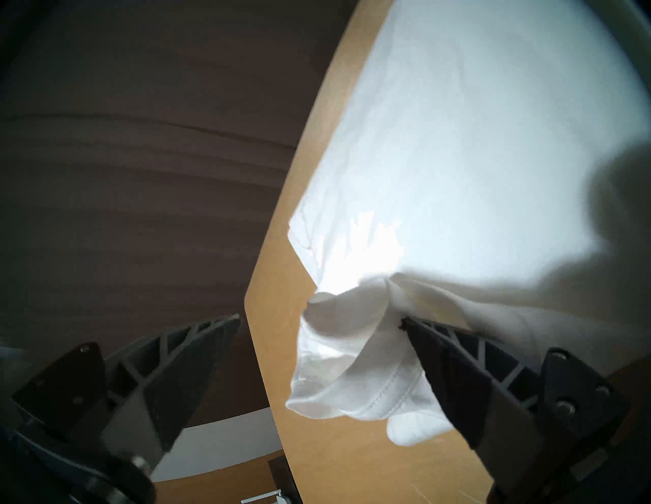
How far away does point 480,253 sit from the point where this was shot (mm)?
116 millimetres
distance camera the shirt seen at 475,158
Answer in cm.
12 centimetres
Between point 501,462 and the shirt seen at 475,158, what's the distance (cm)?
13 centimetres
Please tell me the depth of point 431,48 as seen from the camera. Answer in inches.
5 inches
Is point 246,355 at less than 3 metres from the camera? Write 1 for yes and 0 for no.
1
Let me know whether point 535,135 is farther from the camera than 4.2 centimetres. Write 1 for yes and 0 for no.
1
